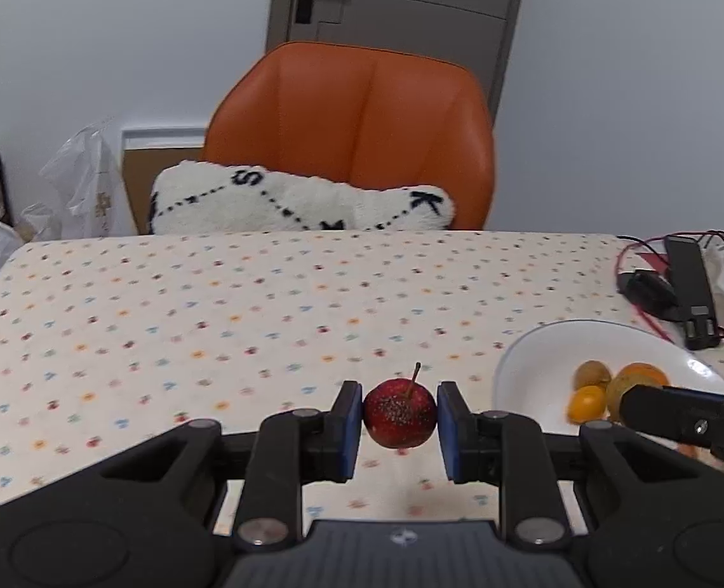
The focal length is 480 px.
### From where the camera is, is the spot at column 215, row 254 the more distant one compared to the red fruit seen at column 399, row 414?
Yes

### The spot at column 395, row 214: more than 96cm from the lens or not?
No

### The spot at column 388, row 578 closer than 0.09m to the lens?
Yes

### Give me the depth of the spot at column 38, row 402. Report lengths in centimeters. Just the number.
24.4

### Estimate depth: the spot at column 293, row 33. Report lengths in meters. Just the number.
1.381

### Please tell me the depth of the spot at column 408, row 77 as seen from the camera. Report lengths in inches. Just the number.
28.5

